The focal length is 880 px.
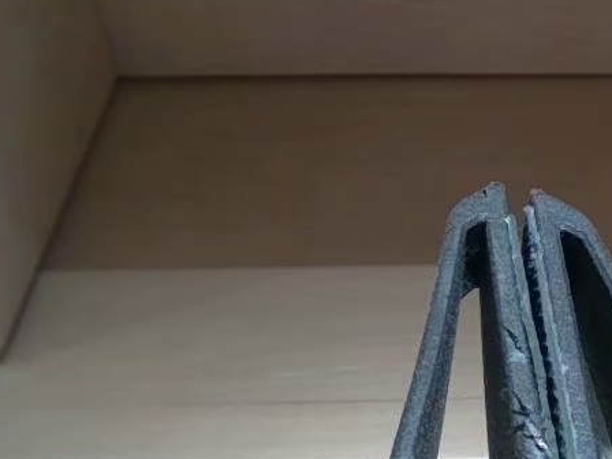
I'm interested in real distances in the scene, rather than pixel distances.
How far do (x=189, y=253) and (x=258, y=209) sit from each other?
10.5 cm

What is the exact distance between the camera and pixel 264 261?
105.3 centimetres

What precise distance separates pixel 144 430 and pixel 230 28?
2.014 ft

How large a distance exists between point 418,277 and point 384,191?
0.156 meters

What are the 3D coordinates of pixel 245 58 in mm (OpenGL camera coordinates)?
(-81, 246, -1303)

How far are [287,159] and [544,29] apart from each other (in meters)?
0.408

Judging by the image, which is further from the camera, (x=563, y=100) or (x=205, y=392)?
(x=563, y=100)

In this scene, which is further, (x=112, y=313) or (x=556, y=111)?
(x=556, y=111)

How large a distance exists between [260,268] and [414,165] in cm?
25.7

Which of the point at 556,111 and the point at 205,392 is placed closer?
the point at 205,392

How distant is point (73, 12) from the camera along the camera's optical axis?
1175 mm

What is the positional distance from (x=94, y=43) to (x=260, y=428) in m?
0.623

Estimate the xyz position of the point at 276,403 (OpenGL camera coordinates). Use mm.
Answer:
(-26, -175, -903)

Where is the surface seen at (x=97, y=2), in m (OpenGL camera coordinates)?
(-0.275, 0.309, -1.264)

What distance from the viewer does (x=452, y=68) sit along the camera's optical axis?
127.7 cm

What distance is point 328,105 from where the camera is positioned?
1259 mm

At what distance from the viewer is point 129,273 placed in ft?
3.479

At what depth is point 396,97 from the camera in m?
1.261

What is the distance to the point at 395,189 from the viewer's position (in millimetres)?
1119

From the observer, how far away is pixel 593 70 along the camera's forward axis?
125.0cm

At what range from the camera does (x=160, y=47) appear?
130.9 centimetres
